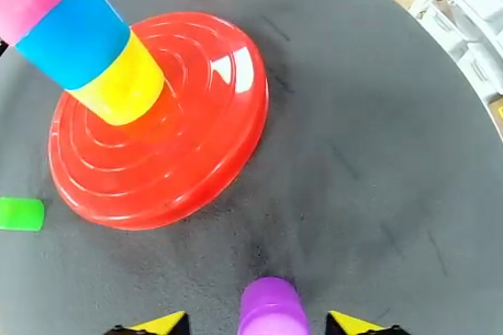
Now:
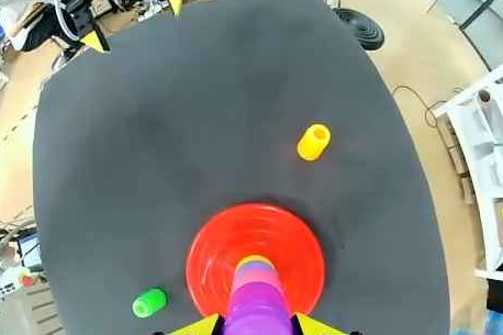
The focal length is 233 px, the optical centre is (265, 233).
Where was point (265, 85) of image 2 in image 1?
out of view
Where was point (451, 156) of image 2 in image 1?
hidden
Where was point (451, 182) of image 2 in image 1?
hidden
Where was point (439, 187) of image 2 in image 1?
hidden
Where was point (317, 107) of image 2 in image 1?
out of view
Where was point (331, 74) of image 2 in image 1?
out of view
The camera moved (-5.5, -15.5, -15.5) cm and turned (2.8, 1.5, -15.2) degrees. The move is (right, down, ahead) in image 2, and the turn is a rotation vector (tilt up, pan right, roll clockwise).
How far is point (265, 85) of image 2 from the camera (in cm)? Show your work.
Match in image 1: out of view, so can't triangulate
Depth by eye: about 29.3 cm
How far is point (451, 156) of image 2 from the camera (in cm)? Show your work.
Match in image 1: hidden, so can't triangulate
Depth by eye: about 104.5 cm
